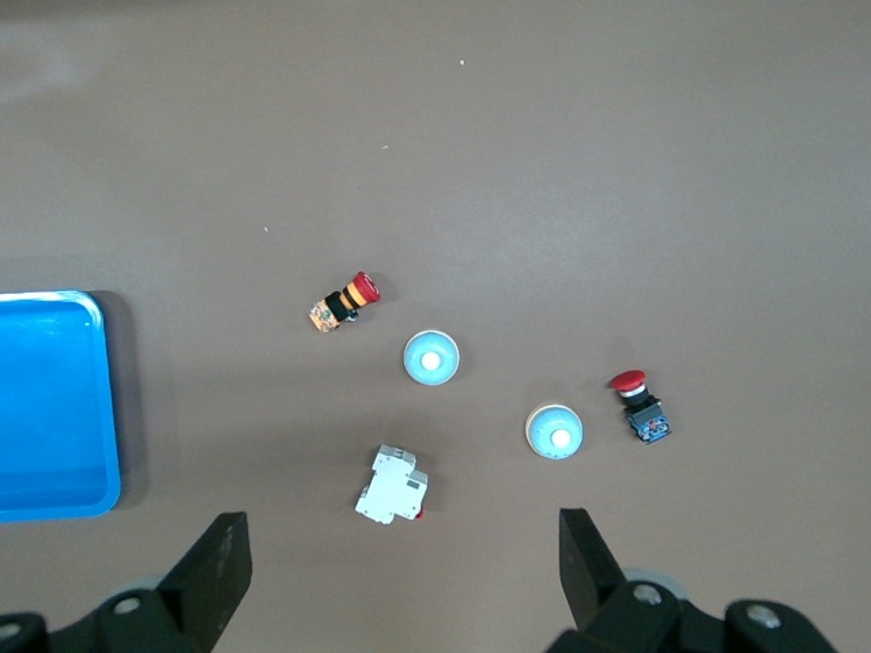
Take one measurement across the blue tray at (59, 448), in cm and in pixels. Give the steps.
Real size: about 26.1 cm
Opposite edges: (59, 291), (59, 517)
Size in the image = 517 - 291 = 226 px
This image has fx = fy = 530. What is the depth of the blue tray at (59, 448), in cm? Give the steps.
Depth = focal length * real size / size in the image = 530 * 26.1 / 226 = 61.2 cm
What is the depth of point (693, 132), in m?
0.59
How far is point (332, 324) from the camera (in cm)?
58.8
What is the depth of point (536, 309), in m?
0.61
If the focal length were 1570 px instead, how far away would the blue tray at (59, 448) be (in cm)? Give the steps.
Depth = focal length * real size / size in the image = 1570 * 26.1 / 226 = 181.3 cm
